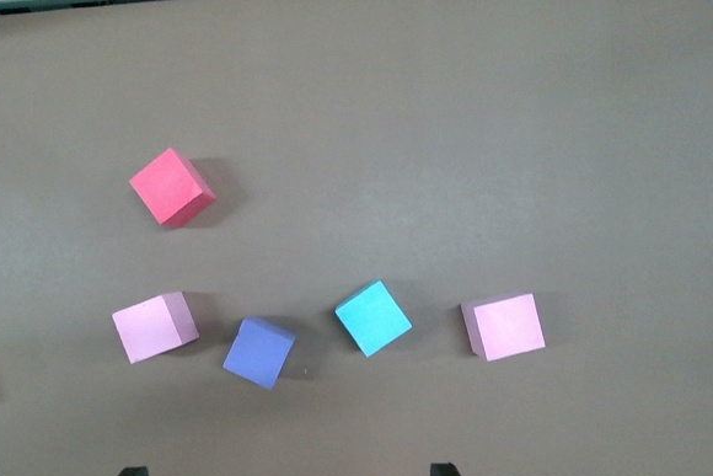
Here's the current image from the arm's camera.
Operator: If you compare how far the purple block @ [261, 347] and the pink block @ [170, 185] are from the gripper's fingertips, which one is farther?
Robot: The pink block
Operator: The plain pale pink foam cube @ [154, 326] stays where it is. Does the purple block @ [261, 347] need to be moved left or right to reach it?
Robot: Left
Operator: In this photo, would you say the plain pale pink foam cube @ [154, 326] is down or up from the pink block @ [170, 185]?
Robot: Down
